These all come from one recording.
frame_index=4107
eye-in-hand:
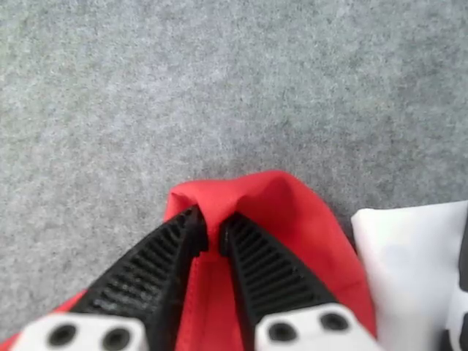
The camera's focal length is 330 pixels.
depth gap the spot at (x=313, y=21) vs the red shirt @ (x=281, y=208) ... 23 millimetres
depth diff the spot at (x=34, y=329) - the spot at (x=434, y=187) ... -63 millimetres
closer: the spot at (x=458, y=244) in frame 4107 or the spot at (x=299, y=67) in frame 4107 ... the spot at (x=458, y=244) in frame 4107
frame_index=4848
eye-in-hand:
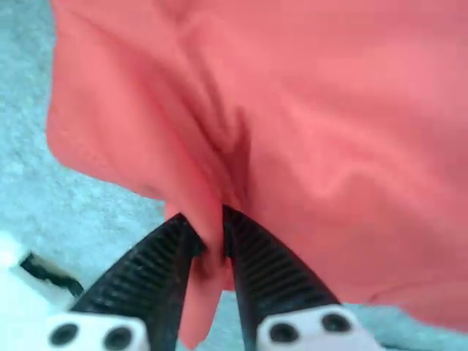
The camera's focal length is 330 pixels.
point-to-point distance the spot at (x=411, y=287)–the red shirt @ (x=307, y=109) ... 99 millimetres
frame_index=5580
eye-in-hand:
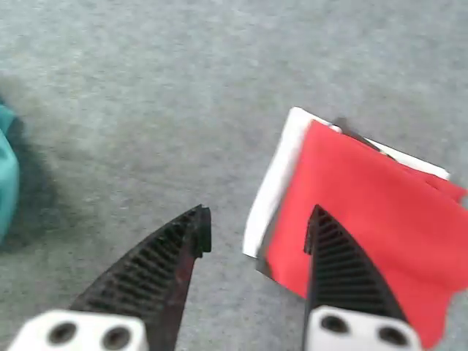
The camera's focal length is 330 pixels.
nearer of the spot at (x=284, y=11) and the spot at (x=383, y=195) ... the spot at (x=383, y=195)
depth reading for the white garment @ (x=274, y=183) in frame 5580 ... 306 millimetres
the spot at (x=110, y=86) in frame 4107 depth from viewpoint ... 164 millimetres
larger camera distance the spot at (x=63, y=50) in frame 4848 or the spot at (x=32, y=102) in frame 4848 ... the spot at (x=32, y=102) in frame 4848
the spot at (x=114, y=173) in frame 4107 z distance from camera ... 157 millimetres
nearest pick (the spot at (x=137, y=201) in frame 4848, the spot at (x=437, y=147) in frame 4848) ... the spot at (x=437, y=147) in frame 4848
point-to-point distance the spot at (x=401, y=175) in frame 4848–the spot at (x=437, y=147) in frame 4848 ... 15 millimetres
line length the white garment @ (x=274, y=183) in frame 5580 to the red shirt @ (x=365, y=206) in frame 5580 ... 80 millimetres
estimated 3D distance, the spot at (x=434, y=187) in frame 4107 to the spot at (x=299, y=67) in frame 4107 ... 75 millimetres
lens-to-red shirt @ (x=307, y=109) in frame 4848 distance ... 122 millimetres
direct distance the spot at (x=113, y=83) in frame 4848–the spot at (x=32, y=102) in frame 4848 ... 54 millimetres
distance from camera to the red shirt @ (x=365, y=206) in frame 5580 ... 274 millimetres
